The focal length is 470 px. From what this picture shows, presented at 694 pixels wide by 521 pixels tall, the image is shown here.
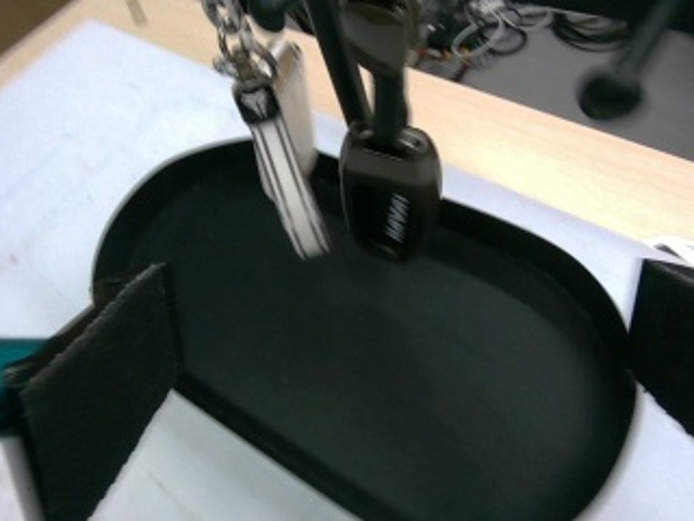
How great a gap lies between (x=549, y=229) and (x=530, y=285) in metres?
0.040

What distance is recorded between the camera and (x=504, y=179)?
12.15 inches

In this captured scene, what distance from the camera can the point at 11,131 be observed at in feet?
1.336

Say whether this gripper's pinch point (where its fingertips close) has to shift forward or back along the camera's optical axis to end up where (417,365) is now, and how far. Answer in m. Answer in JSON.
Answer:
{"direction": "forward", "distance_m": 0.127}

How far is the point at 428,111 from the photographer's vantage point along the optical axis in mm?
349

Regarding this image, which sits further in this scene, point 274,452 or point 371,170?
point 274,452

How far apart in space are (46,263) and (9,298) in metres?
0.031

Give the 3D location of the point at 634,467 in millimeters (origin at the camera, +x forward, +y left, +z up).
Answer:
(201, -124, -89)

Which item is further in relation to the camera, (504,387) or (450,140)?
(450,140)

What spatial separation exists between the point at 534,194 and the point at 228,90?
24.7 centimetres

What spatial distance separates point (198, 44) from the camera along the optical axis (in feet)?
1.409

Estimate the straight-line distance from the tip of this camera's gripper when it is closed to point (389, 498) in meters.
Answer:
0.142

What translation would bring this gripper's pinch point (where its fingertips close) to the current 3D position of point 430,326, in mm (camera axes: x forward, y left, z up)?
(136, -34, -28)

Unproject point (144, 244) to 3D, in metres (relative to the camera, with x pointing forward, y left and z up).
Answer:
(0.310, 0.133, 0.011)

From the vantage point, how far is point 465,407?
0.738 feet

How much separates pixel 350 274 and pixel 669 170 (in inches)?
8.26

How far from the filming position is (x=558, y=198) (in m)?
0.295

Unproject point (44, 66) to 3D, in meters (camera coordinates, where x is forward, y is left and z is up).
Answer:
(0.448, 0.288, 0.185)

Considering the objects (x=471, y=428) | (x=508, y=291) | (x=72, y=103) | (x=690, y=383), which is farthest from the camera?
(x=72, y=103)

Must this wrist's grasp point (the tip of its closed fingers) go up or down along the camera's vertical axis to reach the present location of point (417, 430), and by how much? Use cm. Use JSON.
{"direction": "down", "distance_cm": 7.5}

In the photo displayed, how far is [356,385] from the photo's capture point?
0.790ft

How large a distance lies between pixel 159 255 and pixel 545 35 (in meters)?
1.265

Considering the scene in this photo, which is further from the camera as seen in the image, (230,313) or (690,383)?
(230,313)

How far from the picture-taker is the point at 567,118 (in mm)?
1080

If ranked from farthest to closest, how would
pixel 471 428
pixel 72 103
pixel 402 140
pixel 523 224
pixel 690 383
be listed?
pixel 72 103
pixel 523 224
pixel 471 428
pixel 402 140
pixel 690 383

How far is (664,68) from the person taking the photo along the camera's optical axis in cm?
109.2

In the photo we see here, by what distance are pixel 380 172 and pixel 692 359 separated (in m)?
0.130
